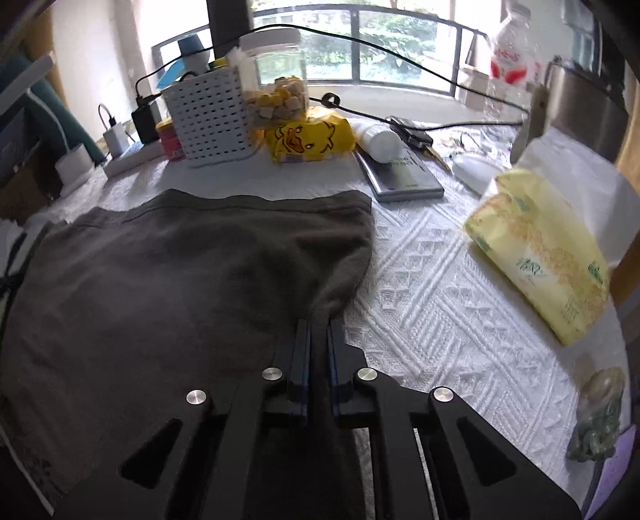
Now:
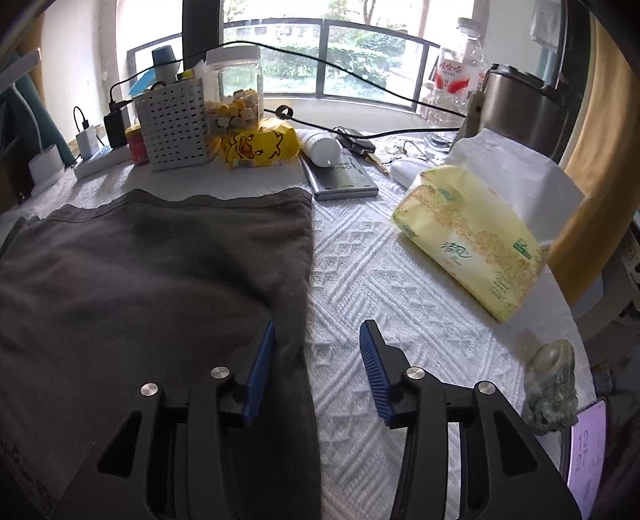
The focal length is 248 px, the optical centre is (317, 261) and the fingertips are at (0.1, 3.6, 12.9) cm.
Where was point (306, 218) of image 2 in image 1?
[365, 226]
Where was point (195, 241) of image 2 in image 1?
[238, 247]
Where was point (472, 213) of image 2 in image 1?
[546, 226]
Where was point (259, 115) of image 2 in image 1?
[305, 104]
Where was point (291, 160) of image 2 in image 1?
[345, 154]
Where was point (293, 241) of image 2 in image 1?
[349, 251]
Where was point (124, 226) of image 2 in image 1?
[158, 231]
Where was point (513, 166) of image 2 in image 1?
[582, 173]
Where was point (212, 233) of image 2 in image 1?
[257, 239]
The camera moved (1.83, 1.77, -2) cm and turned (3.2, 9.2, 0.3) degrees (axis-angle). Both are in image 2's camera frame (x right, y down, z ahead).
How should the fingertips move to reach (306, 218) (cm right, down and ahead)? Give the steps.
Same point in image 1: (365, 226)
Lens distortion: small
Without the rotation = (365, 226) rotated by (-3.2, -9.2, -0.3) degrees = (324, 240)
Shift in y = 240 - 218 = 22 px
Pixels from centre = 240 - 261 = -21 px
Depth = (focal length · move down - pixels from centre · move ahead) / shift = (248 · 1.77 - (-21) · (-2)) / 22 = (438.96 - 42) / 22 = 396.96 / 22 = 18.0 cm
Right of the camera = (x - centre x) · depth / focal length = (306 - 317) · 18.0 / 248 = -0.8 cm
Down from the camera = (y - centre y) · depth / focal length = (218 - 261) · 18.0 / 248 = -3.1 cm
Offset = (right, down, depth) - fingertips = (-0.8, -3.1, 18.0) - (0.1, 3.6, 12.9) = (-0.9, -6.7, 5.1) cm
Between the fingers? no
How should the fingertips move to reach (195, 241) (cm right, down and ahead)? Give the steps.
Same point in image 1: (238, 247)
Lens distortion: too large to triangulate
Depth by eye ≈ 15.1 cm
Right of the camera ≈ -8.2 cm
Down from the camera ≈ -1.4 cm
Offset = (right, down, depth) - fingertips = (-8.2, -1.4, 15.1) - (0.1, 3.6, 12.9) = (-8.3, -5.0, 2.2) cm
Between the fingers? no
